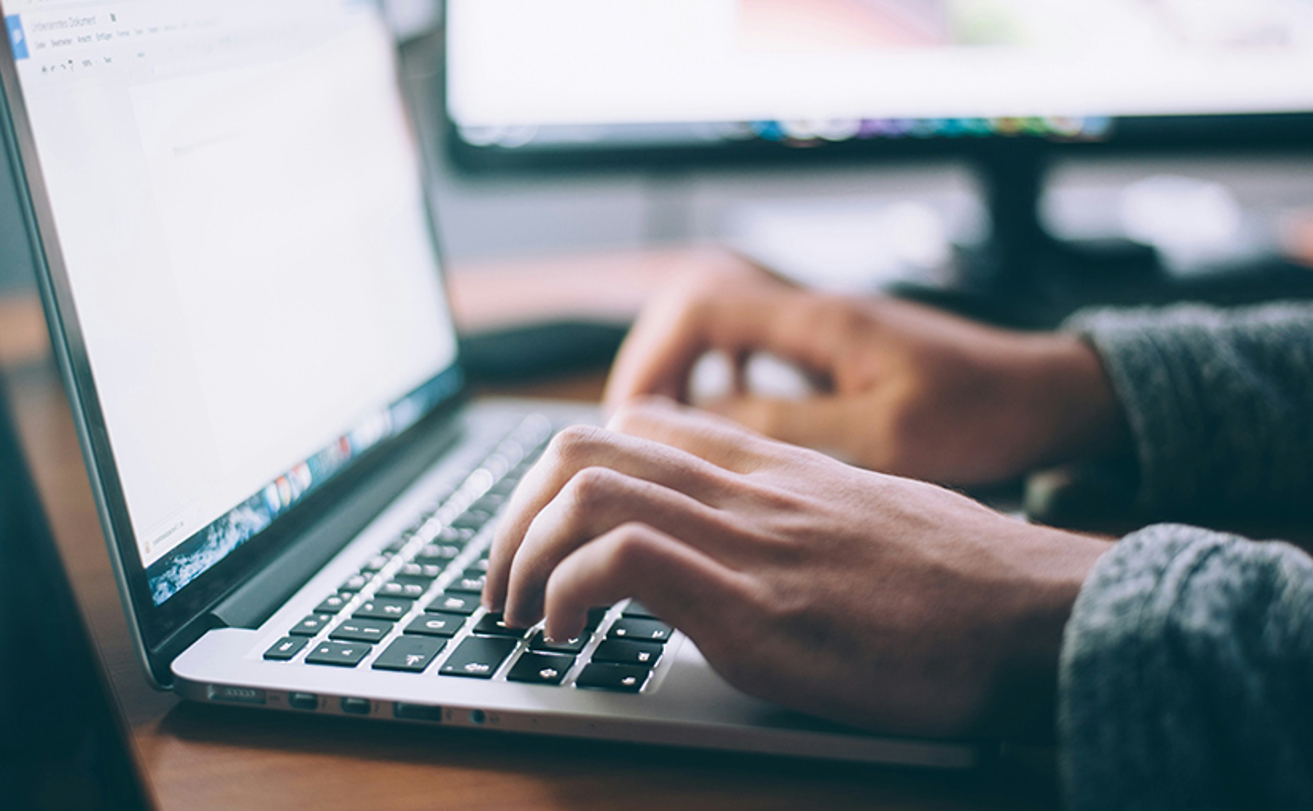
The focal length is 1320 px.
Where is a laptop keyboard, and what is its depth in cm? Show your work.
Pixel: (446, 601)
Endpoints: (328, 595), (669, 627)
Apparent size = √((669 − 328)² + (627 − 595)²) = 342 px
Real size ≈ 10.0 cm
Distance = focal length × real size / apparent size = 1320 × 10.0 / 342 = 38.6 cm
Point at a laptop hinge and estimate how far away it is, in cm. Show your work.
Pixel: (331, 531)
Endpoints: (223, 627), (459, 420)
Apparent size = √((459 − 223)² + (627 − 420)²) = 314 px
Real size ≈ 10.5 cm
Distance = focal length × real size / apparent size = 1320 × 10.5 / 314 = 44.1 cm
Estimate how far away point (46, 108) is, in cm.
36.3
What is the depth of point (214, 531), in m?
0.401
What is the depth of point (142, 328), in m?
0.386
